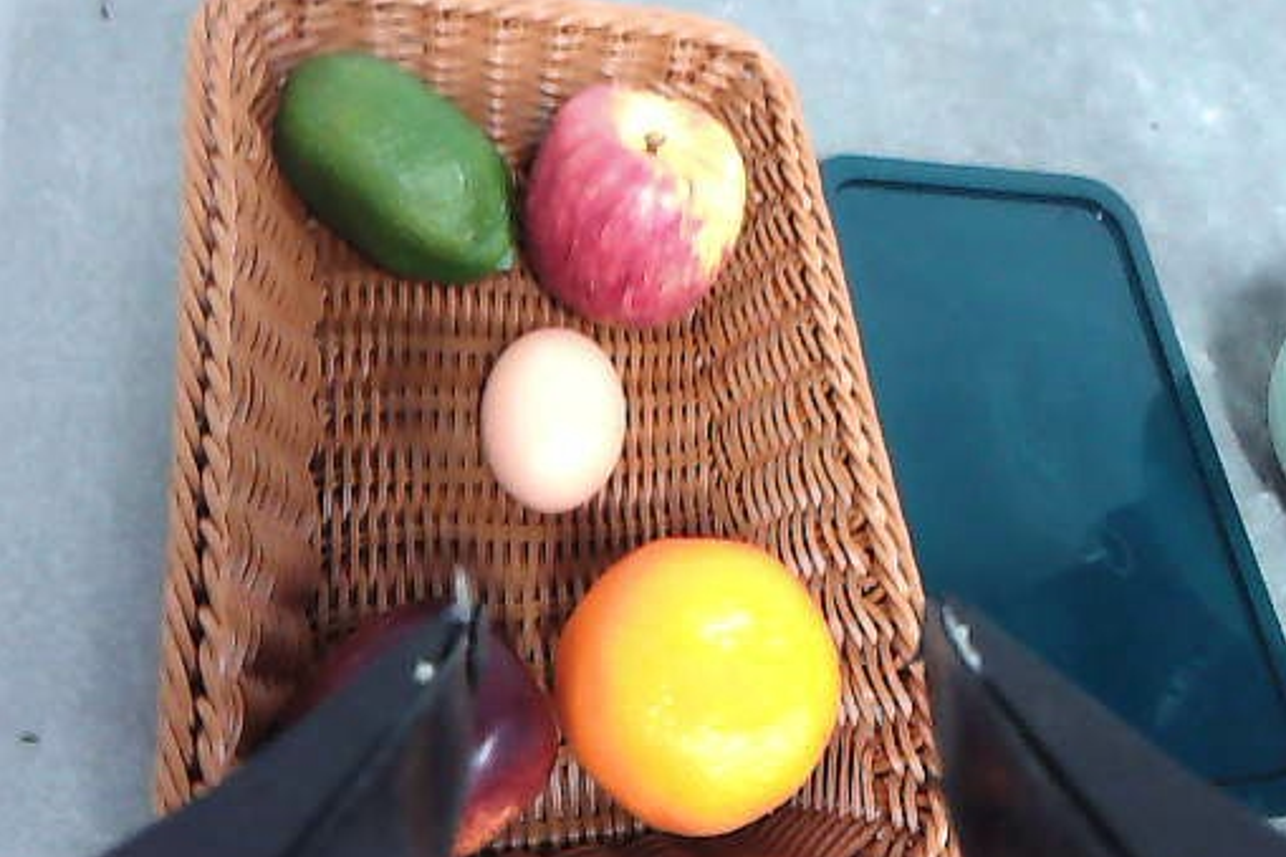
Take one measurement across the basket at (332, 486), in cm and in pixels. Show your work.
Real size ≈ 19.7 cm
Endpoints: (175, 455), (892, 488)
Apparent size = √((892 - 175)² + (488 - 455)²) = 718 px
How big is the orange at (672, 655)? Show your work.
Real size ≈ 7.4 cm
Endpoints: (598, 581), (800, 783)
Apparent size = √((800 - 598)² + (783 - 581)²) = 286 px
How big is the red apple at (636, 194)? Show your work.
Real size ≈ 7.6 cm
Endpoints: (608, 320), (660, 93)
Apparent size = √((660 - 608)² + (320 - 93)²) = 233 px
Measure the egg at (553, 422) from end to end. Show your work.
Real size ≈ 5.7 cm
Endpoints: (553, 329), (553, 511)
Apparent size = 511 - 329 = 182 px
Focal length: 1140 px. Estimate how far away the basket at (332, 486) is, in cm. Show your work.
Distance = focal length · real size / apparent size = 1140 · 19.7 / 718 = 31.3 cm
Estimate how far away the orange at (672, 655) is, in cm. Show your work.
Distance = focal length · real size / apparent size = 1140 · 7.4 / 286 = 29.5 cm
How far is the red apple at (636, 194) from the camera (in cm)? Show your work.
Distance = focal length · real size / apparent size = 1140 · 7.6 / 233 = 37.2 cm
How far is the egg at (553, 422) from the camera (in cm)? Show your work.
Distance = focal length · real size / apparent size = 1140 · 5.7 / 182 = 35.7 cm
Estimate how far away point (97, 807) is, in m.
0.298
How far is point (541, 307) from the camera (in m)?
0.396
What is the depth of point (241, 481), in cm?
29.4
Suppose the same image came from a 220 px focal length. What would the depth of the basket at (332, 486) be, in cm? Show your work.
Distance = focal length · real size / apparent size = 220 · 19.7 / 718 = 6.0 cm
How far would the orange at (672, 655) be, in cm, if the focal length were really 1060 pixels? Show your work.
Distance = focal length · real size / apparent size = 1060 · 7.4 / 286 = 27.4 cm
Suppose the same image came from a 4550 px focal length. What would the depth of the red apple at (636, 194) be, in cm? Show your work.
Distance = focal length · real size / apparent size = 4550 · 7.6 / 233 = 148.4 cm
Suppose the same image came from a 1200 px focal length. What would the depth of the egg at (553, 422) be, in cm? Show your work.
Distance = focal length · real size / apparent size = 1200 · 5.7 / 182 = 37.6 cm
